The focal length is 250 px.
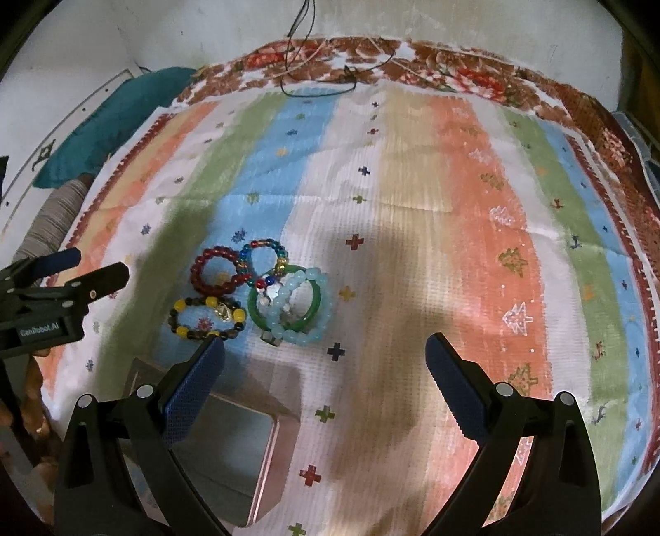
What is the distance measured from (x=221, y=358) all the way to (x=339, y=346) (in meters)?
0.129

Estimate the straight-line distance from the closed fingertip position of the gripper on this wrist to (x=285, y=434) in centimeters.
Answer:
8.6

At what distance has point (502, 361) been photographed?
0.190m

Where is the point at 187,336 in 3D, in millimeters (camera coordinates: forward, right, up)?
(234, -150, -71)

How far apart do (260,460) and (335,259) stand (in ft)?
0.646

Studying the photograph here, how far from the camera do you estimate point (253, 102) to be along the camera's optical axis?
498 mm

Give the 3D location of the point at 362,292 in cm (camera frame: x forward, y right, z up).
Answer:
(23.9, 3.2, -2.2)

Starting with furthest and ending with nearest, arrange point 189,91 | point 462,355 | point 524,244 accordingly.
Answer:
point 189,91 > point 524,244 > point 462,355

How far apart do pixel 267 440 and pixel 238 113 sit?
60.8cm

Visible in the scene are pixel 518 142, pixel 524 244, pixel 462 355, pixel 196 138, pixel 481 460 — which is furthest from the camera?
pixel 196 138

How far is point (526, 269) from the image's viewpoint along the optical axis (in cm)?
23.1

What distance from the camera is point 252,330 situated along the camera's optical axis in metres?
0.235

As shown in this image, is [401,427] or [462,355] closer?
[401,427]

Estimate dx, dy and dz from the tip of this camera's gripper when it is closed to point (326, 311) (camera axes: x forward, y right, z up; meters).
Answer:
(0.105, -0.003, -0.002)

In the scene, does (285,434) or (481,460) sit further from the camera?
(285,434)

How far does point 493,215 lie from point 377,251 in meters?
0.168

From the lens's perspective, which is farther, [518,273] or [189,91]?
[189,91]

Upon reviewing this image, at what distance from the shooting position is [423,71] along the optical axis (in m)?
0.495

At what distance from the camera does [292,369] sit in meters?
0.213

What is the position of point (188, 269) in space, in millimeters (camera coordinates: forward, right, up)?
(280, -174, -1)

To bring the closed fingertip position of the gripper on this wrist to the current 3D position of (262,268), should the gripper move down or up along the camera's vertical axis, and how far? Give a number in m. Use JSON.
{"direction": "up", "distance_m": 0.037}

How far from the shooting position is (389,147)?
34.6 centimetres

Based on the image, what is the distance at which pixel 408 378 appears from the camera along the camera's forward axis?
0.195 meters

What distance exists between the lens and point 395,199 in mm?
292

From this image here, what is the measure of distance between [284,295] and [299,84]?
580mm

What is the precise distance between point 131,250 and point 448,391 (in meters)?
0.429

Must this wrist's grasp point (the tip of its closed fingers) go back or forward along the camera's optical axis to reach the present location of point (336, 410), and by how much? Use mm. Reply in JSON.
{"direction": "forward", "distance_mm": 59}
